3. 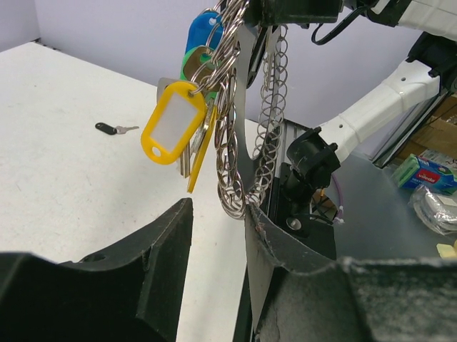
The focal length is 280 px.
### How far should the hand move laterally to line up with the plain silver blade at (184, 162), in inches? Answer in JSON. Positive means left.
{"left_in": 0.7}

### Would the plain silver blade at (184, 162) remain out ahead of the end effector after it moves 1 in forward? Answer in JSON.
{"estimate": false}

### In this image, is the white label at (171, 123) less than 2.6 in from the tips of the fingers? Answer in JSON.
{"estimate": true}

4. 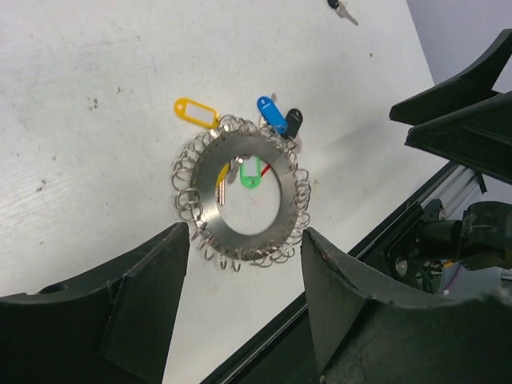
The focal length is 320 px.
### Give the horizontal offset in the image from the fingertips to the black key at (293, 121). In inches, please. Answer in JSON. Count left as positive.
{"left_in": -1.9}

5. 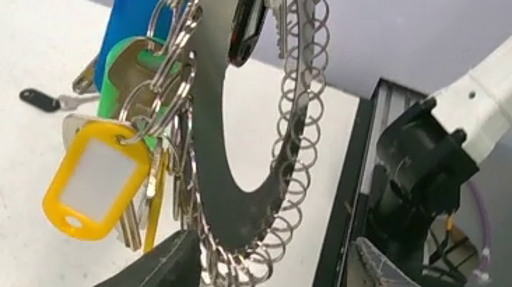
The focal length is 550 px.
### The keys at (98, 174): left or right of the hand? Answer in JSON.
{"estimate": "left"}

